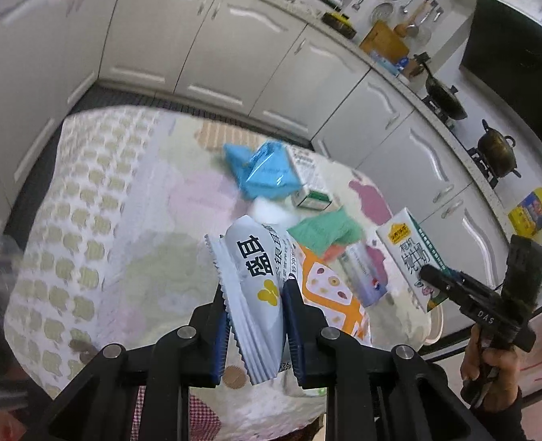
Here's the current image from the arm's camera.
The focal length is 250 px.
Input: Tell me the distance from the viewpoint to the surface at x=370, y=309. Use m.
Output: 0.312
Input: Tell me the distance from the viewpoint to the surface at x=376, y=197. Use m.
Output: 0.526
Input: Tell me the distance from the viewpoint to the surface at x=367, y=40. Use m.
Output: 1.177
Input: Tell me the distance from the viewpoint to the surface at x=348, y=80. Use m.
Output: 1.234
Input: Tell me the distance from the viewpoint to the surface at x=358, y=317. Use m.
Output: 0.138
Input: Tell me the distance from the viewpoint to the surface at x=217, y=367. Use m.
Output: 0.064
